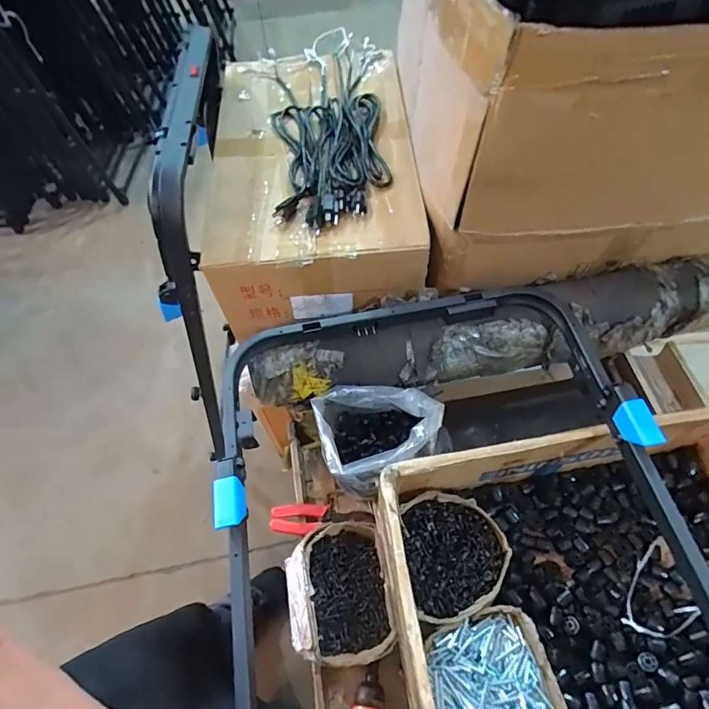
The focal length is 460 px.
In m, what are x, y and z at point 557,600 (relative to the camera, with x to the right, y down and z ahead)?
(0.278, 0.337, 0.633)

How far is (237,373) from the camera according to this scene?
62.5 cm

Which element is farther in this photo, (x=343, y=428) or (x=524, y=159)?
(x=343, y=428)

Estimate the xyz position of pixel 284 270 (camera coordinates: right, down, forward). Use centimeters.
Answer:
(-10.4, -12.5, 68.4)

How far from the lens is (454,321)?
2.211 feet

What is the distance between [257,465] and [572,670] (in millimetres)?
1019

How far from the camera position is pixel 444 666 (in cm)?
56.3

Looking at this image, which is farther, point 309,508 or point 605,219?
point 309,508

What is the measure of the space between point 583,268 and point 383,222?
12.88 inches

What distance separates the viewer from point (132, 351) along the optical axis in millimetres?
1757

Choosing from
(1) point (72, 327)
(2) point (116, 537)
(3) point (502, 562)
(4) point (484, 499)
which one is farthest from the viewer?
(1) point (72, 327)

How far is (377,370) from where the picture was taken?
0.696 meters

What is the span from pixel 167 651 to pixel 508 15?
0.926 m

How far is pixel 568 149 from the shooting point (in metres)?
0.547

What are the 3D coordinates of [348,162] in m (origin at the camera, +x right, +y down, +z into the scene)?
(-0.010, -0.317, 0.763)

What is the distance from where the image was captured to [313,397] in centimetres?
70.4

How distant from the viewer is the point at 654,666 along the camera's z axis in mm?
584

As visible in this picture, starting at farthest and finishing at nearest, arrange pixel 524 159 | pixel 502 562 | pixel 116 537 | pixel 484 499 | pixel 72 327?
pixel 72 327, pixel 116 537, pixel 484 499, pixel 502 562, pixel 524 159

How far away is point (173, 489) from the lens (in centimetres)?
158.8

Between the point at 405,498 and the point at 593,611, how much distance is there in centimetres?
29.4

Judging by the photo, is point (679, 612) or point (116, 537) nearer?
point (679, 612)

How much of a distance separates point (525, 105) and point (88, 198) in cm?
221.6

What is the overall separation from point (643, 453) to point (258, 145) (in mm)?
749
